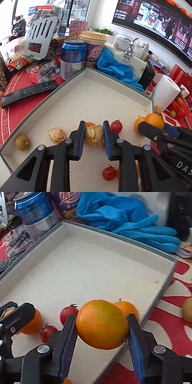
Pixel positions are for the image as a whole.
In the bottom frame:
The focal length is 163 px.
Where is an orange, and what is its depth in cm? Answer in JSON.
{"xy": [101, 324], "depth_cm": 9.7}
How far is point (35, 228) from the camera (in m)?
0.253
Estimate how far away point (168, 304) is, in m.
0.179
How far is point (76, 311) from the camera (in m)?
0.174
